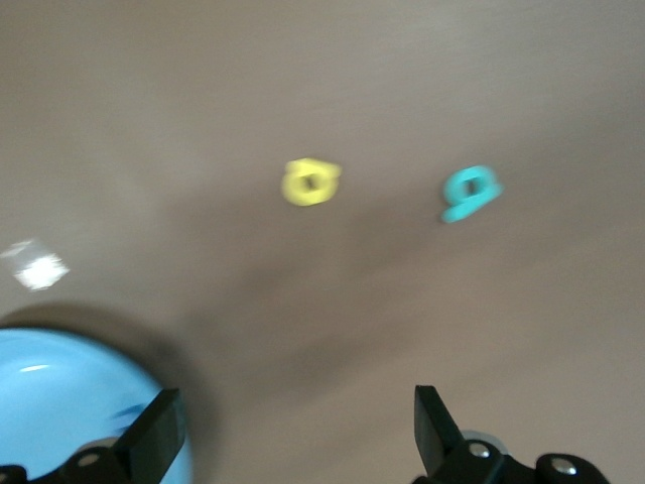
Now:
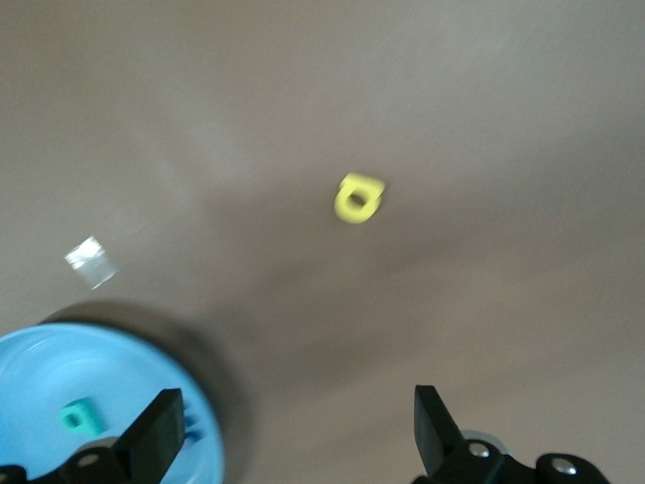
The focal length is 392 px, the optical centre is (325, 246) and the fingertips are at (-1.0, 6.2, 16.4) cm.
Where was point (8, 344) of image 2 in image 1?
out of view
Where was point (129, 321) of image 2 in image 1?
[85, 326]
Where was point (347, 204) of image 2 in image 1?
[297, 187]
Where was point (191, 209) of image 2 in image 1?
[143, 212]
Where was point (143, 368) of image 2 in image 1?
[104, 377]
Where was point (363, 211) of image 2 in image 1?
[317, 194]
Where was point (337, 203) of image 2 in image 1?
[284, 186]
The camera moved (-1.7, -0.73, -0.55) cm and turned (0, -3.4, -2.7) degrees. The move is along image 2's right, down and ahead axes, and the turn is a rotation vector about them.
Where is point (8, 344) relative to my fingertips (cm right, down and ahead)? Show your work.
In image 1: out of view, so can't triangulate
Depth ~ 27.0 cm
Right of the camera ~ -22.1 cm
Down from the camera ~ 6.8 cm
From the fingertips = (right, down, depth) - fingertips = (-22.1, 6.8, 27.0) - (-1.0, 6.2, 16.4) = (-21.1, 0.6, 10.6) cm
If I closed now, would that point be between the fingertips? no
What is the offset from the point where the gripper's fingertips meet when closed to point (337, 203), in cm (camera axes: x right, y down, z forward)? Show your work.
In image 1: (284, 186)
Lens distortion: small
Without the rotation = (284, 186) rotated by (0, 3.4, 2.7) degrees = (310, 185)
Disparity in x = 310 - 337 = -27 px
Pixels from centre = 310 - 325 = -15 px
Depth = (focal length * move right - pixels from centre * move ahead) / disparity = (392 * (-1.7) - (-15) * (-0.55)) / (-27) = (-666.4 - 8.25) / (-27) = -674.65 / (-27) = 25.0 cm
Right of the camera = (x - centre x) * depth / focal length = (337 - 325) * 25.0 / 392 = 0.8 cm
Down from the camera = (y - centre y) * depth / focal length = (203 - 246) * 25.0 / 392 = -2.7 cm
From the fingertips = (right, down, depth) - fingertips = (0.8, -2.7, 25.0) - (-1.0, 6.2, 16.4) = (1.8, -8.9, 8.6) cm
If I closed now, would that point be between the fingertips? no
